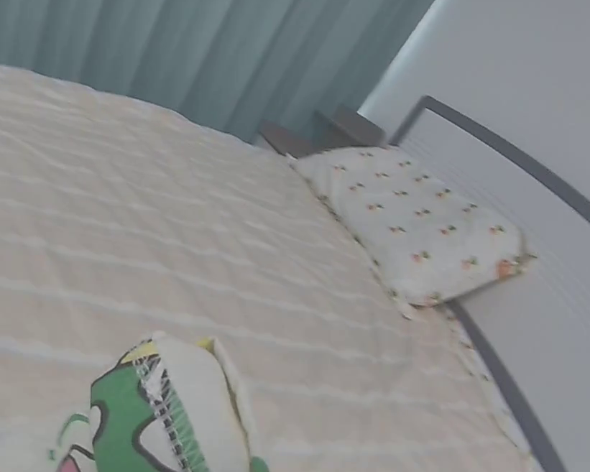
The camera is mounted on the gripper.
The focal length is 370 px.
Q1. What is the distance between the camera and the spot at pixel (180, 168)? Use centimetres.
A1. 76.4 cm.

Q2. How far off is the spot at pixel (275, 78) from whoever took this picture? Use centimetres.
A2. 154.4 cm.

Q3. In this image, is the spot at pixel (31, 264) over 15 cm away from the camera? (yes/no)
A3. Yes.

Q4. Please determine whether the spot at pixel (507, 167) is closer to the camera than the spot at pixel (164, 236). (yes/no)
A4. No.

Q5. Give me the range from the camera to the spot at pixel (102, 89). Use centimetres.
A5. 124.9 cm.

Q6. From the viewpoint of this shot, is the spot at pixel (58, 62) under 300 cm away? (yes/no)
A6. Yes.

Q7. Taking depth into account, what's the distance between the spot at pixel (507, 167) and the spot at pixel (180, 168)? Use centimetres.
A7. 87.9 cm.

